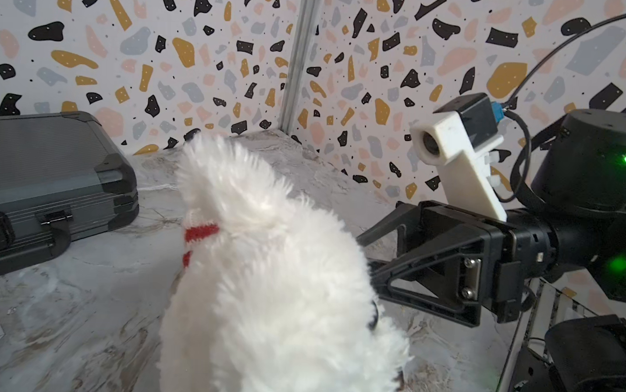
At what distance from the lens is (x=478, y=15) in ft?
2.09

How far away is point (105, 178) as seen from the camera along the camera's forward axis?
382 mm

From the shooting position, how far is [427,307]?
214 millimetres

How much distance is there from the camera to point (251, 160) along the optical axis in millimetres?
109

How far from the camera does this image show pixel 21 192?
12.58 inches

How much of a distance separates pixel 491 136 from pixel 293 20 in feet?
2.36

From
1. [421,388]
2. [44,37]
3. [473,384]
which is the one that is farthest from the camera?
[44,37]

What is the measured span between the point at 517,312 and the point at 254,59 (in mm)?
737

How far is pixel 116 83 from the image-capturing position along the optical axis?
547 millimetres

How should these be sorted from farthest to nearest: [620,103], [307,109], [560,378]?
[307,109] > [620,103] > [560,378]

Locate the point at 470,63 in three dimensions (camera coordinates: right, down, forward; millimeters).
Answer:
(319, -252, 659)

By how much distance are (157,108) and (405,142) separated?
0.58 meters

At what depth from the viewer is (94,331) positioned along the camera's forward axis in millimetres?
312

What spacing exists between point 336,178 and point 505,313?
55.6 centimetres

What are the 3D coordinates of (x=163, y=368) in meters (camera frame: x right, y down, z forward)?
(-0.041, 0.044, 0.074)

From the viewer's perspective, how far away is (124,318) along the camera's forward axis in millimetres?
334

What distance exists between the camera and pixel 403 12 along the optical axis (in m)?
0.71

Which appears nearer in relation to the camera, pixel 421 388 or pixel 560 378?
pixel 421 388

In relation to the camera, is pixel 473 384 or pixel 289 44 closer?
pixel 473 384

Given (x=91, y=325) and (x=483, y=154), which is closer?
(x=483, y=154)

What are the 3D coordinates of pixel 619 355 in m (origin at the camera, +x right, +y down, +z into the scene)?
(0.302, 0.148, 0.313)

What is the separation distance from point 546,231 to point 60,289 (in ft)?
1.65

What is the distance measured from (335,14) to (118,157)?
2.079 ft
